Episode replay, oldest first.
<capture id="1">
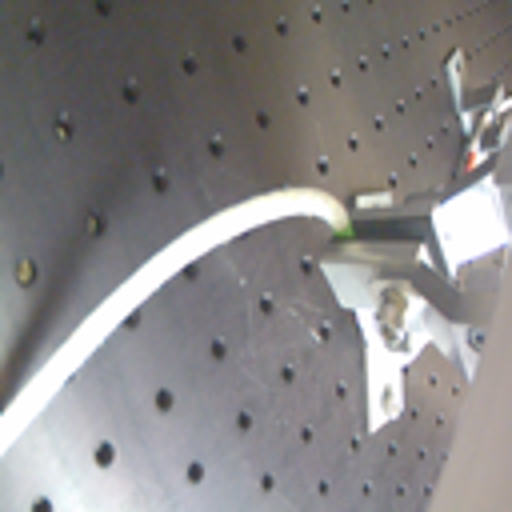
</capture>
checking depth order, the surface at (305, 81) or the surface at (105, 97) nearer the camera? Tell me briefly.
The surface at (105, 97), by the look of it.
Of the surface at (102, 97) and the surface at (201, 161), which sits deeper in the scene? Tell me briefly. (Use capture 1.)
The surface at (201, 161) is the farther one.
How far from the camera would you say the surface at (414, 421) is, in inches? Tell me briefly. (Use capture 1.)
The camera is 8.9 in from the surface at (414, 421).
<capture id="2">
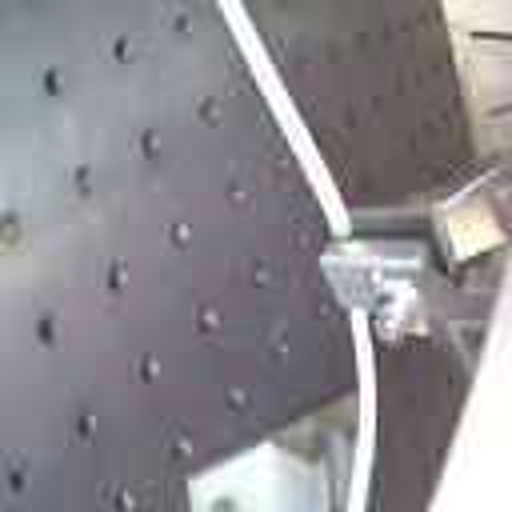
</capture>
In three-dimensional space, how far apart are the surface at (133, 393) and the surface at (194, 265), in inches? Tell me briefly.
Somewhere around 1.5 in.
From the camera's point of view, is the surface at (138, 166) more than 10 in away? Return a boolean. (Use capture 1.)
False
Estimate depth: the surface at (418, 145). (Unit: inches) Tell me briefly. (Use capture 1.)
About 9.1 in.
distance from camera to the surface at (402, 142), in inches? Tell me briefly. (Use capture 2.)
Close to 8.5 in.
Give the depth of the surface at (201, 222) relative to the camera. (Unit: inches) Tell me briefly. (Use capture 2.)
5.6 in or so.
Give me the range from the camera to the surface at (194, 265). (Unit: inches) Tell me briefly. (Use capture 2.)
About 5.5 in from the camera.
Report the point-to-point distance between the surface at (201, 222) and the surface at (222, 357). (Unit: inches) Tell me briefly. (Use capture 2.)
roughly 1.4 in
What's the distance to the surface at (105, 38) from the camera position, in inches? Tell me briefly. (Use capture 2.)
Estimated at 4.7 in.
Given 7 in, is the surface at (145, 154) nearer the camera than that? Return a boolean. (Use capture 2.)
True
